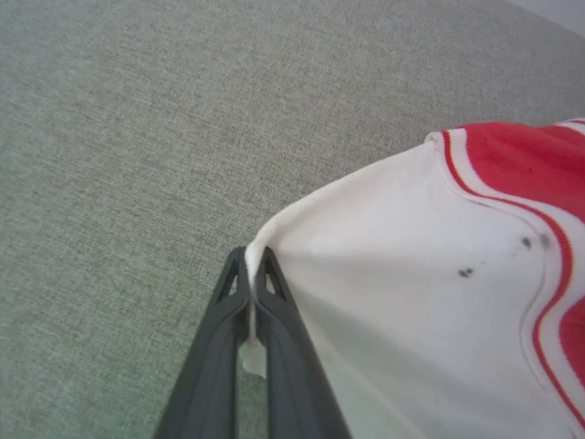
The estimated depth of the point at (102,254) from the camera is 10.7 cm.
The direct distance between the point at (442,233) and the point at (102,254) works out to 13.6 cm.
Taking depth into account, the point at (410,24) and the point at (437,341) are 18.2 cm apart.
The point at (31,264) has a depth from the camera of 10.3 cm.
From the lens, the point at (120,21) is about 14.9 cm away.
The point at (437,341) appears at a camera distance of 12.2 cm.
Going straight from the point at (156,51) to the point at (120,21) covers 3.3 cm.
